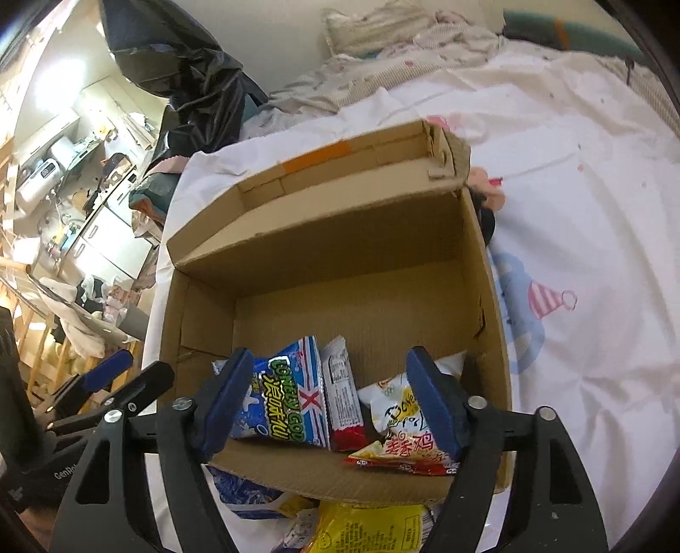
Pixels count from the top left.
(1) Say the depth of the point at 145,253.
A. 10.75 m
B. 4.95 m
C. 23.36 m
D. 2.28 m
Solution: D
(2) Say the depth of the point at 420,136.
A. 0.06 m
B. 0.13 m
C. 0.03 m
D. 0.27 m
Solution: D
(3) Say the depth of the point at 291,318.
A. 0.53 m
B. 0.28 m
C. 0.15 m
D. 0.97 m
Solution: B
